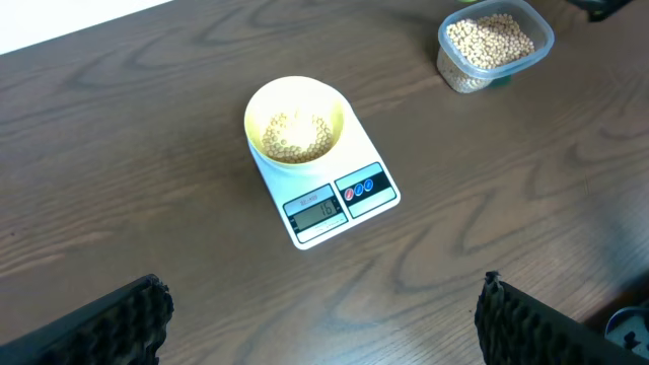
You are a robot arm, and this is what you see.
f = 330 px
The z-distance from the camera to the pale yellow bowl located at (294,94) is 42.3 centimeters.
Along where the gripper points, the separation between its tips and the white scale located at (332,192) is 30.5 centimeters.
Aligning the TCP with the pale yellow bowl located at (294,94) requires a shift to the left.
